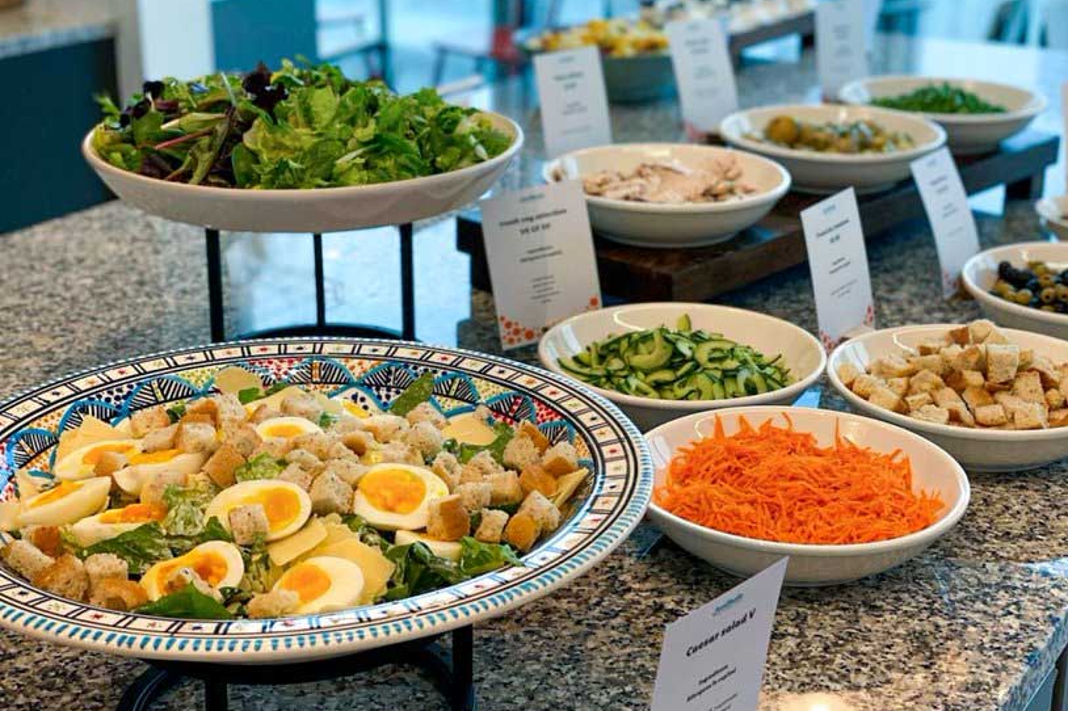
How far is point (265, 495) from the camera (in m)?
0.912
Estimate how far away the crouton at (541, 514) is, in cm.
92.1
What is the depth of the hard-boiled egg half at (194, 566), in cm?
85.7
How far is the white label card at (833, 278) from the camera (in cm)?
155.7
